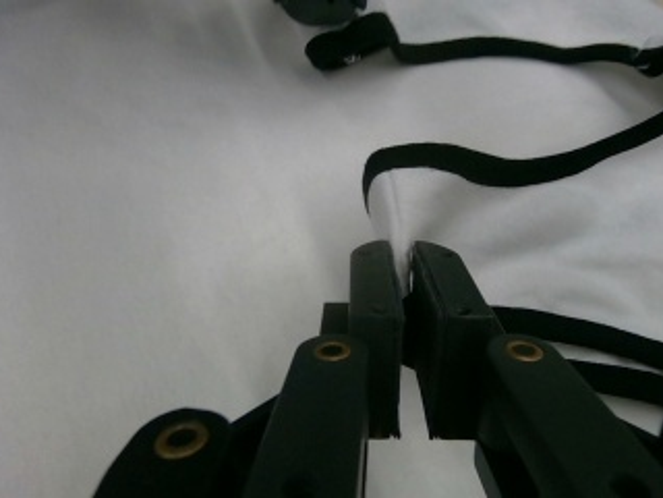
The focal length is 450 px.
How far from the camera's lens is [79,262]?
0.14m

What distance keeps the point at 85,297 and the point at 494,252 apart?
0.401 ft

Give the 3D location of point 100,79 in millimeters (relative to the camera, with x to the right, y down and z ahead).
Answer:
(-82, -60, 165)

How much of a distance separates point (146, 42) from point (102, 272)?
91 millimetres

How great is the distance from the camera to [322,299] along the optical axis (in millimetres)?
140

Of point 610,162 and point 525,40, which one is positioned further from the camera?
point 525,40

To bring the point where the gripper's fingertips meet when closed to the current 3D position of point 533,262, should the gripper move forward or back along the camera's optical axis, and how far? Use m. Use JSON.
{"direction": "forward", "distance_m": 0.023}

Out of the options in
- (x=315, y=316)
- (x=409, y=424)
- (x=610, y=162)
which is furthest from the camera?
(x=610, y=162)

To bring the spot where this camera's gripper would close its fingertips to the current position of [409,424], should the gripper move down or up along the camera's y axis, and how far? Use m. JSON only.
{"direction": "down", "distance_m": 0.038}

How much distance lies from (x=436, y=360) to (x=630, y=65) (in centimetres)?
18.6

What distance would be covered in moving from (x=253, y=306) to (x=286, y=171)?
0.05m

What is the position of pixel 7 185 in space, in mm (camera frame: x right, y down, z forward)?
(-101, -20, 147)

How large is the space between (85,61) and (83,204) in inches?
2.31

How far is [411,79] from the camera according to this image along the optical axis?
0.560 feet

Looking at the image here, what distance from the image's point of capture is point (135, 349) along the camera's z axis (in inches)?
5.14

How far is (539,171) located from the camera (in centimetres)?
15.7

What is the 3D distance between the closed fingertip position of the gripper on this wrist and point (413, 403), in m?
0.03

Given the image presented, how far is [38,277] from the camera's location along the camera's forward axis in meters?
0.14

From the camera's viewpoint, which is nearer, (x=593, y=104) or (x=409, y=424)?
(x=409, y=424)

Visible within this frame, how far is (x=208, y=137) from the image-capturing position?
0.16 m

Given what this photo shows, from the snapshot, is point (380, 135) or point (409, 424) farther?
point (380, 135)

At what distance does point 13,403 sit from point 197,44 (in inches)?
5.24

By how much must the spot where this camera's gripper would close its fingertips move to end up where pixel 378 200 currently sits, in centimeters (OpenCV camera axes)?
(-0.1, -2.2, 2.7)

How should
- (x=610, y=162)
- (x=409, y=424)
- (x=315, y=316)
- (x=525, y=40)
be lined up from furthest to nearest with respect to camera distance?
(x=525, y=40) → (x=610, y=162) → (x=315, y=316) → (x=409, y=424)

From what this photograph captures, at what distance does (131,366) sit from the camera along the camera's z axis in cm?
12.9

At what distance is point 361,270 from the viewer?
0.288 ft

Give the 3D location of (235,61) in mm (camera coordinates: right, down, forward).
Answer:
(-36, -71, 172)
